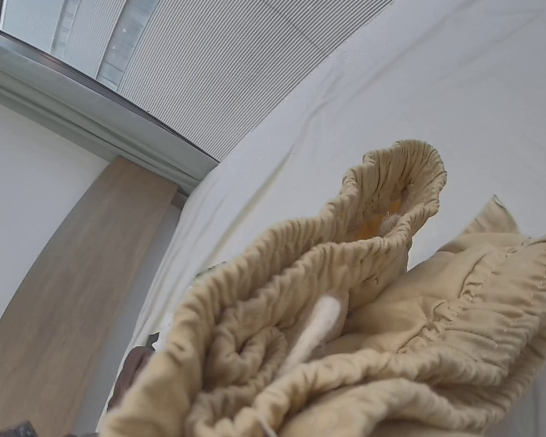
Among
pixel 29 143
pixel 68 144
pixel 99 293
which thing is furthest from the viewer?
pixel 68 144

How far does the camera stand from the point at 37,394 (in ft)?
1.655

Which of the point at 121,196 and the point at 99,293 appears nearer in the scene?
the point at 99,293

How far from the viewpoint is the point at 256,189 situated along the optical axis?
2.112ft

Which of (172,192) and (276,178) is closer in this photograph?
(276,178)

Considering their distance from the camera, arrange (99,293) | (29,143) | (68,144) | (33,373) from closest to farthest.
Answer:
(33,373)
(99,293)
(29,143)
(68,144)

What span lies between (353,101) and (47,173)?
1.339m

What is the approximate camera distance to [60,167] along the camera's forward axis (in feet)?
3.493

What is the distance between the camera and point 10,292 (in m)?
0.643

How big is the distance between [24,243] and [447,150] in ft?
4.318

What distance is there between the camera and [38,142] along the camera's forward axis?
1.036m

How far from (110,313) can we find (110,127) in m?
0.879

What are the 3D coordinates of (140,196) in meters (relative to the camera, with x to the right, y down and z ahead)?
(-0.657, -0.128, 1.207)

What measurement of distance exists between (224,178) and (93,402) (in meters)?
0.969

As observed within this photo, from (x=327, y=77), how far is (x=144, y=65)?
86.4cm

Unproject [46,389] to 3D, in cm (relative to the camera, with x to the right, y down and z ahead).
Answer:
(-74.3, 54.2, 53.4)

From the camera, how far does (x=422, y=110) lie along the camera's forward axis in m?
0.346

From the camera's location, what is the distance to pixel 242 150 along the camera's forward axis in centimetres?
103.2

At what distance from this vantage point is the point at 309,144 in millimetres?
561

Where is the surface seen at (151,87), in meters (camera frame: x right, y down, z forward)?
(-0.560, -0.662, 1.145)

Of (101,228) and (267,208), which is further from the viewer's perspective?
(101,228)

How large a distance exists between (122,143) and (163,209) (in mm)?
402

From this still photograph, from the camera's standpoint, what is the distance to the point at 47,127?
3.598 ft
